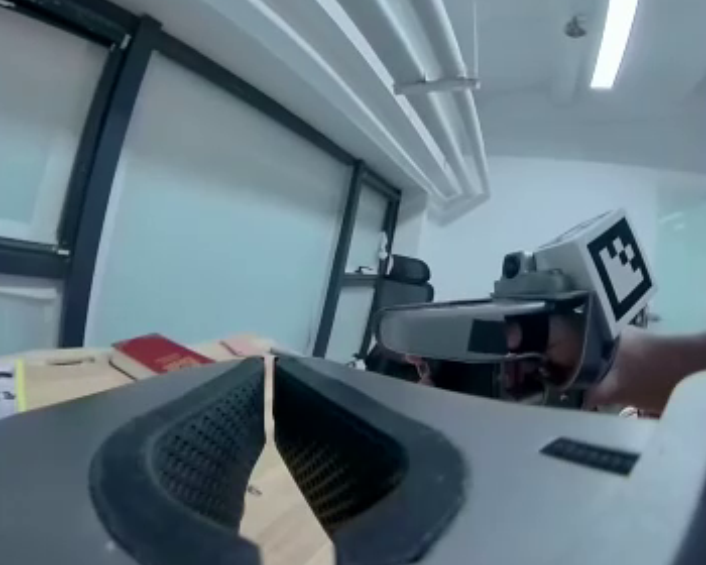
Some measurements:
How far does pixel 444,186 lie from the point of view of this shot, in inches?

That's 140.5 in.

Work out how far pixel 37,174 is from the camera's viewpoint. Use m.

Estimated at 0.572 m.

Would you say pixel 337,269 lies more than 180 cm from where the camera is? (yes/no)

yes

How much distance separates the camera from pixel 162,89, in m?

Close to 0.853 m.

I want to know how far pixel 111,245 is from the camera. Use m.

I'd estimate 0.886 m.

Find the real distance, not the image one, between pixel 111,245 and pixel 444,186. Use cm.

They're about 347.8 cm apart.

